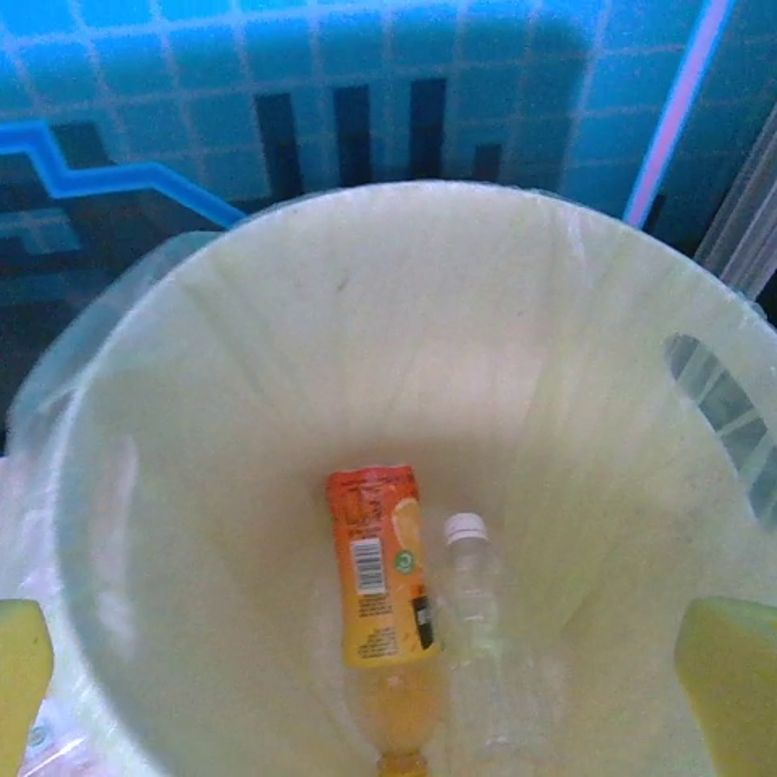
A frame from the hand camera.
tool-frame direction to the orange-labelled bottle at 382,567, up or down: down
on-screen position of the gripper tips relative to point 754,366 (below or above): below
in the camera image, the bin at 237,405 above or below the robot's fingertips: above
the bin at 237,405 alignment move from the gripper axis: left 55mm and down 61mm
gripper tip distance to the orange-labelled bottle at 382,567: 314mm
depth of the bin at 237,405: 292mm
